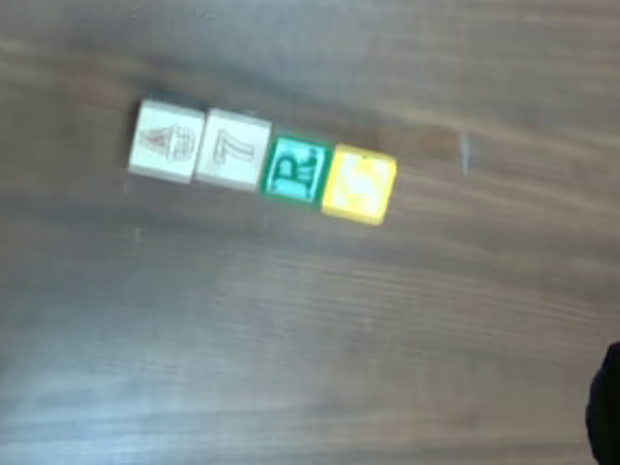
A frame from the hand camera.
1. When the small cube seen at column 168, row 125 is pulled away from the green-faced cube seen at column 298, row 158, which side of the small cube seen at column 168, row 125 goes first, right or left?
left
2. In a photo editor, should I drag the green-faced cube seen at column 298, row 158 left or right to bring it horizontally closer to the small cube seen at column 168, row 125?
left
